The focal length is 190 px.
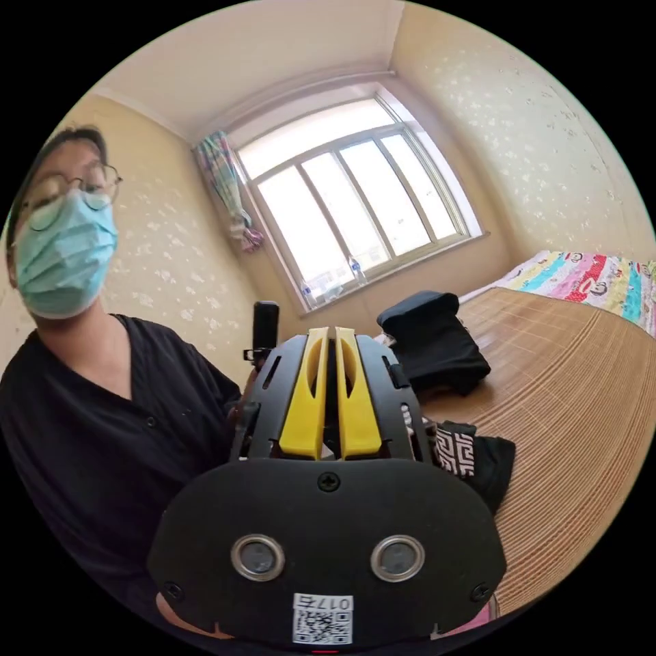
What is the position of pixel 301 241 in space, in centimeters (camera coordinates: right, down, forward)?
(-28.4, -119.5, 224.4)

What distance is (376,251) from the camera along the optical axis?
2114 millimetres

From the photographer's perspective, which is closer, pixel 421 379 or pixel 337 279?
pixel 421 379

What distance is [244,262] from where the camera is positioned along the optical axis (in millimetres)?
2229

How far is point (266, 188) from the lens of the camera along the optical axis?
2.09m

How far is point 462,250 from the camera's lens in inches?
67.91

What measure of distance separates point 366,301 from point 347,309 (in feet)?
0.77

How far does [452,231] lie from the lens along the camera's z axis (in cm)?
188.3

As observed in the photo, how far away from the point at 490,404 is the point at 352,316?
174.4 centimetres

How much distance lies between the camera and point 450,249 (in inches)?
69.17

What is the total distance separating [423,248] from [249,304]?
215.5 centimetres

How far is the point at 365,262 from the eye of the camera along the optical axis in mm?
2159

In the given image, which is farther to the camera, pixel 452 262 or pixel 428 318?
pixel 452 262

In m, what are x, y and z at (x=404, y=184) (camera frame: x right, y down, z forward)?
(1.029, -1.915, 1.839)

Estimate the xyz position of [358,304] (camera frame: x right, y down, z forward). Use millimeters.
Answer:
(392, -353, 2098)

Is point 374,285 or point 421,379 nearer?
point 421,379

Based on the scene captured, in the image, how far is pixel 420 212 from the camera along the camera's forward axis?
188.9 cm

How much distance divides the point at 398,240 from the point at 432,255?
0.46 meters

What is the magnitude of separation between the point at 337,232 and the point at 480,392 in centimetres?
220.2

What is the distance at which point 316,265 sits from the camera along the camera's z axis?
228.4 cm

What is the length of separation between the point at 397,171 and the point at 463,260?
1400 millimetres
